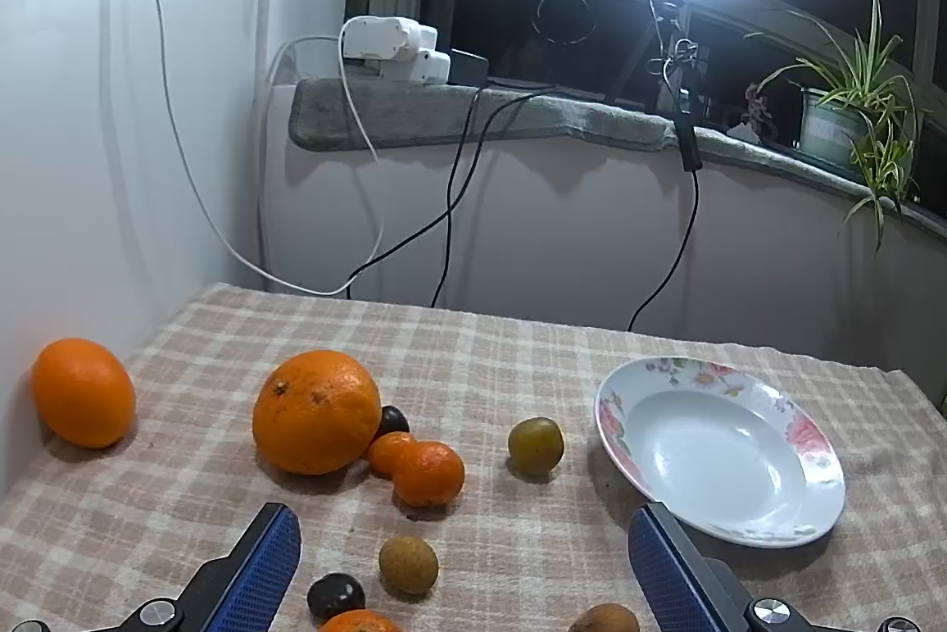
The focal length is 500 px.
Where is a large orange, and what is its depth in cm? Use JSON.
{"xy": [317, 411], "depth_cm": 24.4}
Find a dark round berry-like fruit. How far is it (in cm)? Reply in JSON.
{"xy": [335, 593], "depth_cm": 19.0}
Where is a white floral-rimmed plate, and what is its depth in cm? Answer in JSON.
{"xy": [704, 438], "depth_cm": 32.1}
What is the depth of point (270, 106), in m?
0.495
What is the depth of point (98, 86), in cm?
23.9
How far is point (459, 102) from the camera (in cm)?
48.6
